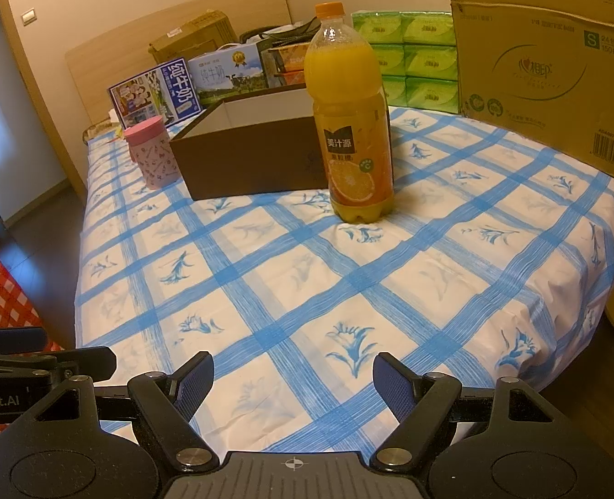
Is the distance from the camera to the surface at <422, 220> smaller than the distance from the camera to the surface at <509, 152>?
yes
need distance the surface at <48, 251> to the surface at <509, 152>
2363 millimetres
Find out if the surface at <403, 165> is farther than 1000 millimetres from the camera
no
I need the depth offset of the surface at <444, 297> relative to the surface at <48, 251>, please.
-1428 millimetres
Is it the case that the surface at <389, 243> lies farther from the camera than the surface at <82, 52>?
no
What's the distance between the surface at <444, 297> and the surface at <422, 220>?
131 millimetres
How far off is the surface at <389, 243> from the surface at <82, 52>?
1870 millimetres
